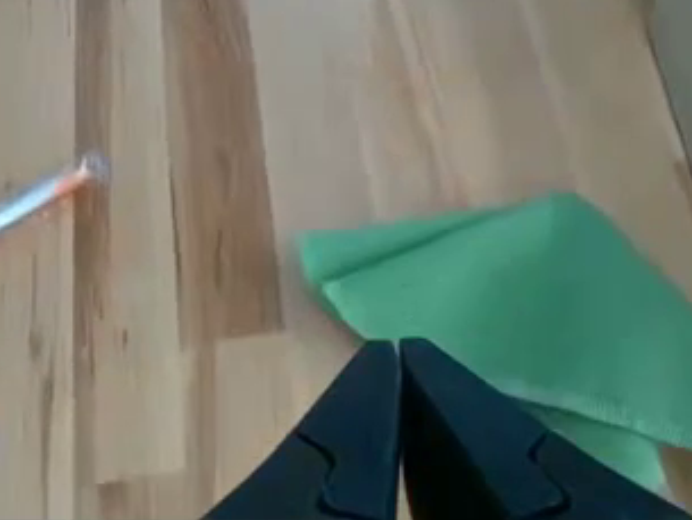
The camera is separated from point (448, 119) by 0.34 m.
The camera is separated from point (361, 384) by 0.09 m.
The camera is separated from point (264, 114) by 0.34 m.
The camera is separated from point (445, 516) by 0.08 m.
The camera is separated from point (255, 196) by 0.32 m.
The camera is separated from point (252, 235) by 0.32 m.
